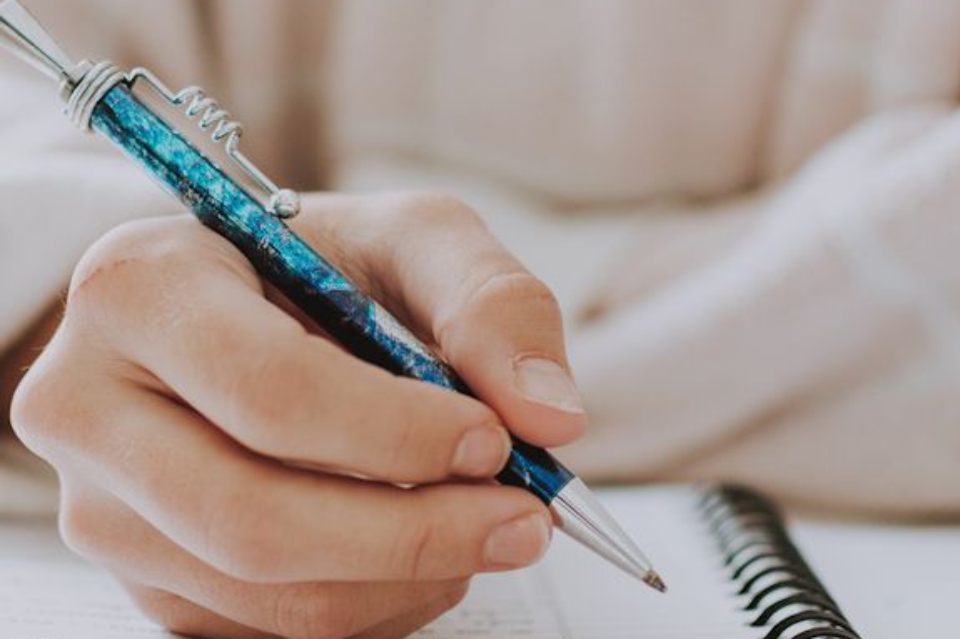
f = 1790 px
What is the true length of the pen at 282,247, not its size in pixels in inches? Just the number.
5.2
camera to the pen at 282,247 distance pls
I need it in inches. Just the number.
10.5
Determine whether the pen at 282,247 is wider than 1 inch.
nope
